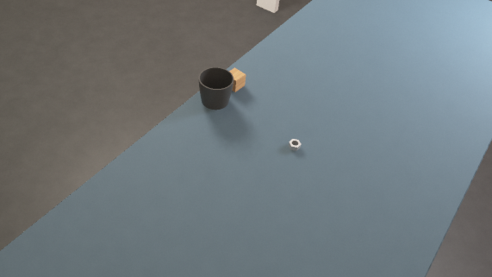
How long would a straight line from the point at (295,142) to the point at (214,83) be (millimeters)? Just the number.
208
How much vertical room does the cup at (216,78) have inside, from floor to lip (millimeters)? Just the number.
52
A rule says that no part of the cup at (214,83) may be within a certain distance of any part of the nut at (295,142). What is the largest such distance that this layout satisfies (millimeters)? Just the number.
149
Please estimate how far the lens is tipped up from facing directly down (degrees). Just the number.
44
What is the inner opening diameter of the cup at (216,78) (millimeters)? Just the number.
63
